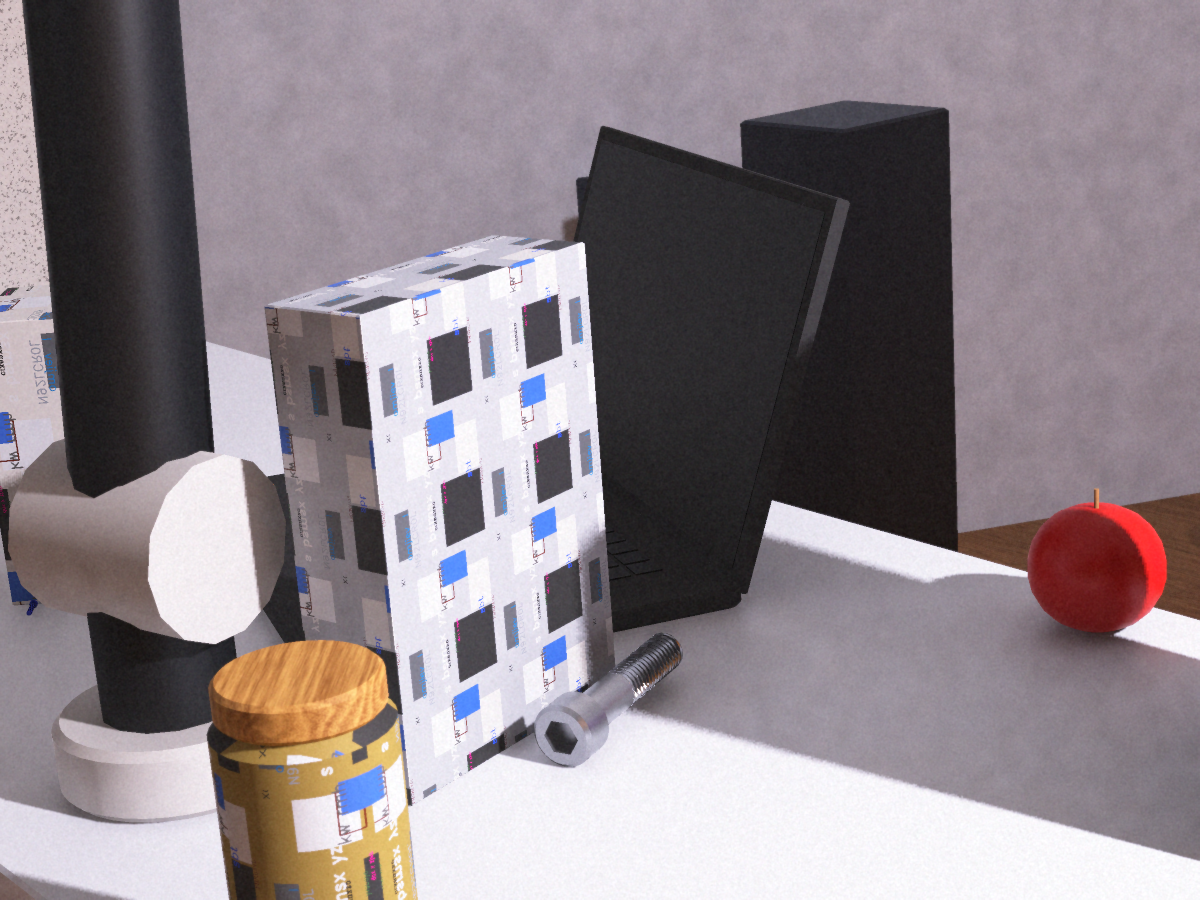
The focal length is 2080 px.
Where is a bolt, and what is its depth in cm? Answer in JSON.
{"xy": [603, 702], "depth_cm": 97.8}
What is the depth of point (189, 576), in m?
0.915
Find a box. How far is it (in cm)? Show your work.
Position in the image: (450, 488)
Edges: (422, 257), (482, 762)
Apparent size = sqrt((482 - 422)**2 + (762 - 257)**2) = 509 px
Real size ~ 23.6 cm
Distance from the camera = focal length * real size / apparent size = 2080 * 23.6 / 509 = 96.4 cm
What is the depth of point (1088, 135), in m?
3.637
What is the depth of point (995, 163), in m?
3.602
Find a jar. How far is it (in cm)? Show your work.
Position in the image: (310, 776)
Edges: (213, 785), (403, 765)
Apparent size = sqrt((403 - 213)**2 + (785 - 765)**2) = 191 px
Real size ~ 6.7 cm
Distance from the camera = focal length * real size / apparent size = 2080 * 6.7 / 191 = 73.0 cm
